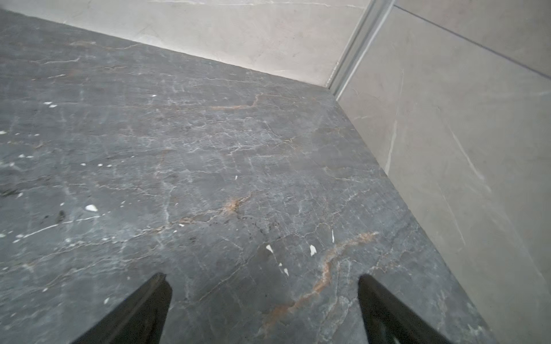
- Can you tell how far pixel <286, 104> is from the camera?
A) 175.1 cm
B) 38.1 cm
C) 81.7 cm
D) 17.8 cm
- B)
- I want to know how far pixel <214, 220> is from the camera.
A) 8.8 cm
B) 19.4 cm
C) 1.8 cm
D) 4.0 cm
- B)
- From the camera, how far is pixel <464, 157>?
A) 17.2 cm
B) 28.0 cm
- B)
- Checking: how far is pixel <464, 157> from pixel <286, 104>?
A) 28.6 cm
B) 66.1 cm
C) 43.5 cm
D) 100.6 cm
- A)
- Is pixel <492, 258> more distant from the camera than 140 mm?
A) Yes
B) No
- A)
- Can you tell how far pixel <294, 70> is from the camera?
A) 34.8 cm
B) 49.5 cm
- B)
